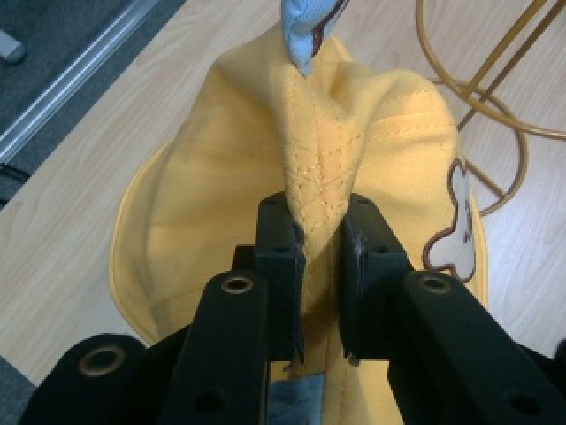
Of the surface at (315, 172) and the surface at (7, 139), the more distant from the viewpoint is the surface at (7, 139).
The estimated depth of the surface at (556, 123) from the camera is 40.0 cm.
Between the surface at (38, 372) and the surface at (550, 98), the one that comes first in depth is the surface at (38, 372).
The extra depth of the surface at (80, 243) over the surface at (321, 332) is 28.8 cm.
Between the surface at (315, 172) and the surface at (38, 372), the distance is 37.9 cm.
